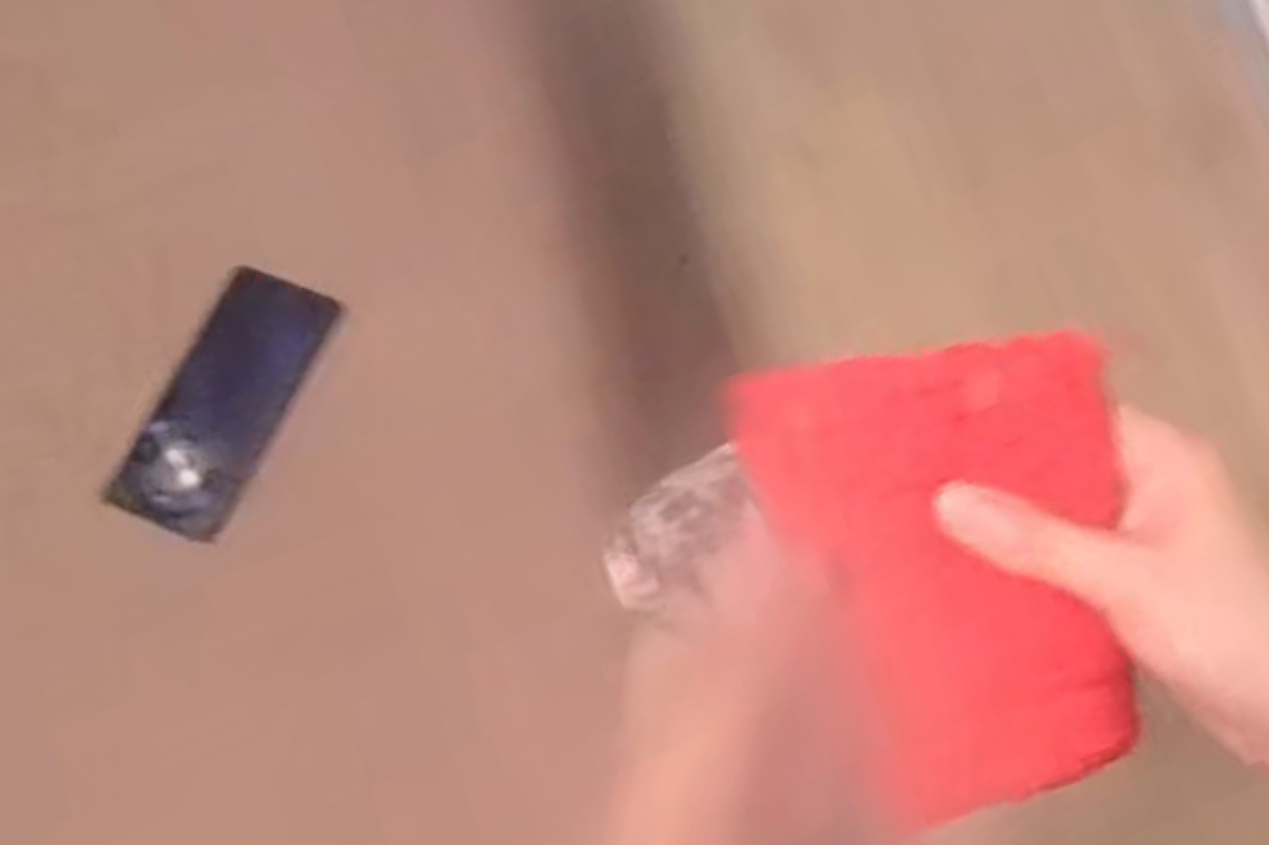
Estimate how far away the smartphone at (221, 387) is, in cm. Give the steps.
Edge pixels: (296, 282), (153, 525)
Actual size across the line of sight: about 17.3 cm
Size in pixels = sqrt((296 - 153)^2 + (525 - 282)^2) = 282 px
Focal length: about 1490 px
Depth = focal length * actual size / size in pixels = 1490 * 17.3 / 282 = 91.4 cm
